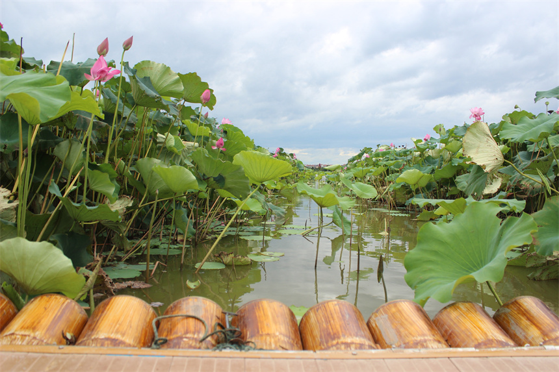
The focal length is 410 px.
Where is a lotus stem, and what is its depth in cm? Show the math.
Position in the image: (225, 230)
Opposite edges: (194, 273), (255, 187)
Size in the image = √((255 - 194)² + (273 - 187)²) = 105 px
True size ≈ 47.9 cm
Distance from the camera = focal length × true size / size in the image = 410 × 47.9 / 105 = 187.0 cm
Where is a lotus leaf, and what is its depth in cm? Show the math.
Position in the image: (463, 251)
Opposite edges: (406, 281), (530, 216)
Size in the image = √((530 - 406)² + (281 - 216)²) = 140 px
True size ≈ 41.7 cm
Distance from the camera = focal length × true size / size in the image = 410 × 41.7 / 140 = 122.1 cm
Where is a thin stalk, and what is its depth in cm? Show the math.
Position in the image: (116, 112)
Opposite edges: (105, 163), (125, 50)
Size in the image = √((125 - 105)² + (163 - 50)²) = 115 px
True size ≈ 45.2 cm
Distance from the camera = focal length × true size / size in the image = 410 × 45.2 / 115 = 161.1 cm
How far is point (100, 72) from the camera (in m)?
1.33
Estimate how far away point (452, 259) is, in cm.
123.1
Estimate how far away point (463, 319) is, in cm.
104.6
